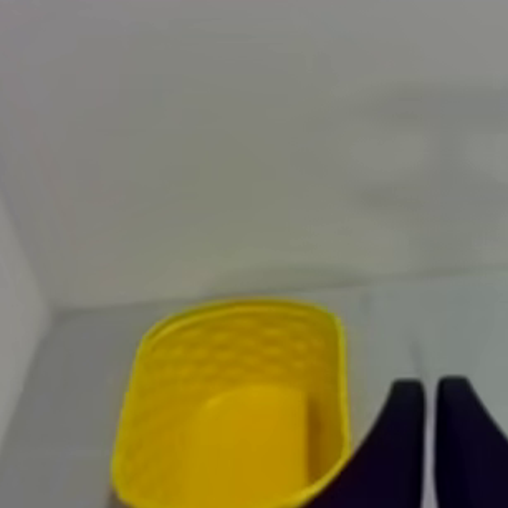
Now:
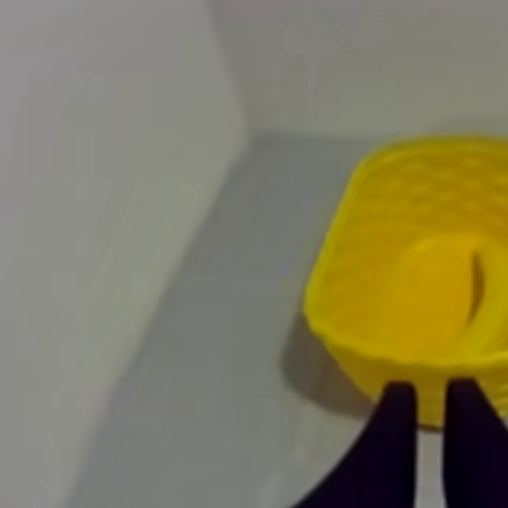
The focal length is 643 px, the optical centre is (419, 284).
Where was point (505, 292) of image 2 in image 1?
[293, 434]
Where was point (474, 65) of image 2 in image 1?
[239, 223]
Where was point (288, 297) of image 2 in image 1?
[102, 464]
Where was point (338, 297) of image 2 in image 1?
[141, 463]
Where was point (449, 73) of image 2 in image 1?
[217, 234]
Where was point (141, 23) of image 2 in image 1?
out of view
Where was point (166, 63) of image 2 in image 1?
out of view
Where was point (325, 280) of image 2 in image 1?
[126, 451]
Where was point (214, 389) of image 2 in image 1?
out of view
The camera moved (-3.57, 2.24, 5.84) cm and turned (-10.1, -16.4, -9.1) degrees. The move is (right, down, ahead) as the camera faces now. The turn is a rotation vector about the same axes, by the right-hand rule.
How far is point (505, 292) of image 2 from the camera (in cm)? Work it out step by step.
Same point in image 1: (293, 434)
Lens distortion: too large to triangulate
Depth ≈ 57.5 cm
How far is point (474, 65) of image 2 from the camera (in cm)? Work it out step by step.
Same point in image 1: (239, 223)
Lens distortion: too large to triangulate
Depth ≈ 65.2 cm
